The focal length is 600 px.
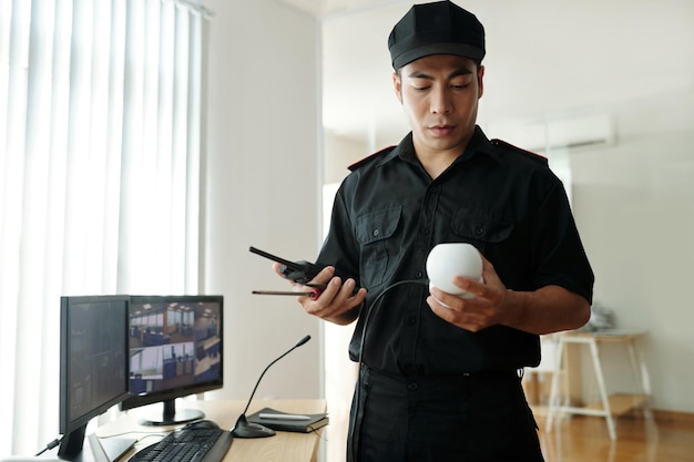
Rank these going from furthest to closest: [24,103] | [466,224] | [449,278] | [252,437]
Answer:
[24,103]
[252,437]
[466,224]
[449,278]

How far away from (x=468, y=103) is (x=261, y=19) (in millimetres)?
2772

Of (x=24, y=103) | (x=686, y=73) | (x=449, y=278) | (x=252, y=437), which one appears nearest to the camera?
(x=449, y=278)

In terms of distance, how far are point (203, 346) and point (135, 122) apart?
120 centimetres

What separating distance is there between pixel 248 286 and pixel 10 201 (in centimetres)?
140

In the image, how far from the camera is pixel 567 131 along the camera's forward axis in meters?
3.18

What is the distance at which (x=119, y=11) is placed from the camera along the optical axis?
9.31ft

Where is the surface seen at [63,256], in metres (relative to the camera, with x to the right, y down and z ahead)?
(-1.19, 0.11, 2.50)

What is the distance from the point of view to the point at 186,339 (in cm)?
230

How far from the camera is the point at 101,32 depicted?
2.74 meters

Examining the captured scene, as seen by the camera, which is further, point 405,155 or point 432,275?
point 405,155

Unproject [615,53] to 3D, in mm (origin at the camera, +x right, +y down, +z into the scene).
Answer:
(1406, -927, 3115)

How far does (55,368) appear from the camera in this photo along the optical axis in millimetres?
2412

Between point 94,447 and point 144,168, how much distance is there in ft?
5.28

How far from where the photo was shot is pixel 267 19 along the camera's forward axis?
3748 millimetres

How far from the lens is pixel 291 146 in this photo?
382cm

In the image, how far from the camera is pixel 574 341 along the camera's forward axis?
3.11 metres

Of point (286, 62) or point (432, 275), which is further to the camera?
point (286, 62)

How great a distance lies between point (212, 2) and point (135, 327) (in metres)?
2.12

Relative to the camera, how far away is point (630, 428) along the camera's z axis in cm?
297

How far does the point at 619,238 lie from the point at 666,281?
0.30 metres

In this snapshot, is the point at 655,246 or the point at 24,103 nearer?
the point at 24,103

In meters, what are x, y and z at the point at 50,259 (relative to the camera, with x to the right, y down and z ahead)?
(-1.22, 0.12, 2.45)
